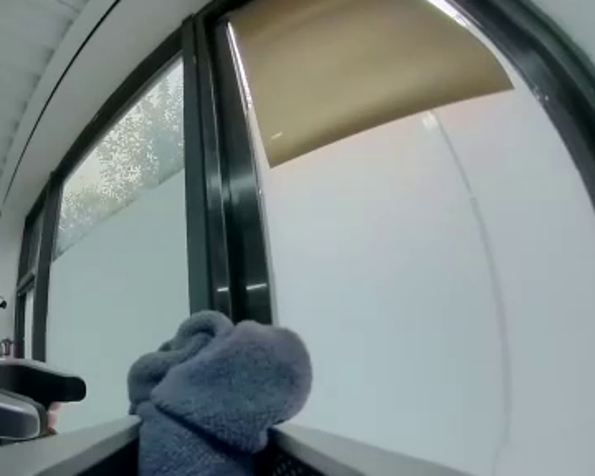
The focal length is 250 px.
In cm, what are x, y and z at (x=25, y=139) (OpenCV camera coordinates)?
(-183.0, -89.1, 112.4)

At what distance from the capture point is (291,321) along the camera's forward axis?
0.497m

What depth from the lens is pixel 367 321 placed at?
45.3 centimetres

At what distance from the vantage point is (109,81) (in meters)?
1.115

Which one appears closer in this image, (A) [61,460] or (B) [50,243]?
(A) [61,460]

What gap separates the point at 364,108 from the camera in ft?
1.815

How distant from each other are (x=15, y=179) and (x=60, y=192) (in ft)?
1.968

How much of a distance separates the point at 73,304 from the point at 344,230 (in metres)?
1.364

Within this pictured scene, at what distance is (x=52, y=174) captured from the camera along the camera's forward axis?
1.466m

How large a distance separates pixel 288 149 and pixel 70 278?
1.364m

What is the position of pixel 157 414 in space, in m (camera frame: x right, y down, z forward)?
(-0.046, 0.062, 0.064)

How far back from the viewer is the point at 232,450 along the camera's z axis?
6.5 centimetres

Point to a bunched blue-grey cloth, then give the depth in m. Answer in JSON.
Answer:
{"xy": [214, 453], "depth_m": 0.061}

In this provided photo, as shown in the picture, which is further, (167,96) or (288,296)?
(167,96)

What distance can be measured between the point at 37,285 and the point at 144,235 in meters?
1.293

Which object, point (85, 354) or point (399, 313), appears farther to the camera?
point (85, 354)

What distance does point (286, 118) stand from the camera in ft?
2.014

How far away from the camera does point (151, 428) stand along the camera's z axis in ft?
0.197
